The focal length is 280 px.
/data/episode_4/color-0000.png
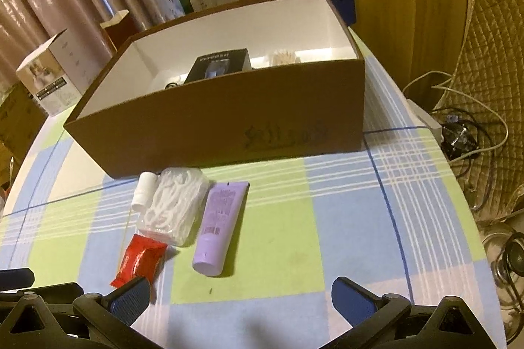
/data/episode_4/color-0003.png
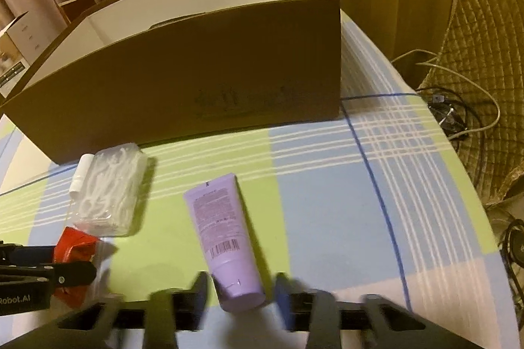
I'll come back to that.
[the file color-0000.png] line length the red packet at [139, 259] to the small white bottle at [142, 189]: 0.097 meters
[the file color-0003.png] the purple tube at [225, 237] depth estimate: 0.160 meters
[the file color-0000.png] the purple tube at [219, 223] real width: 0.034 meters
